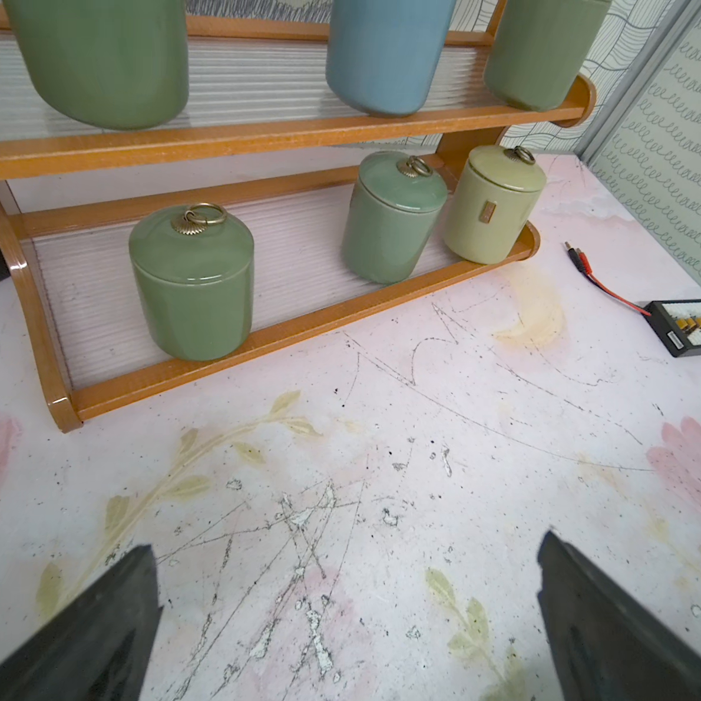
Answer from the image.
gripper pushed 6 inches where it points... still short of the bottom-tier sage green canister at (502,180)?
yes
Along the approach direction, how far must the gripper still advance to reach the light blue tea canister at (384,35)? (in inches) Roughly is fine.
The light blue tea canister at (384,35): 9 inches.
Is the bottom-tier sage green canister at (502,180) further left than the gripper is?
no
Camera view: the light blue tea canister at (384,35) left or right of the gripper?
Right, no doubt.
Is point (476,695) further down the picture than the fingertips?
Yes.
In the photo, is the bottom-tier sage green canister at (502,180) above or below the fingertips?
The bottom-tier sage green canister at (502,180) appears above the fingertips in the photo.
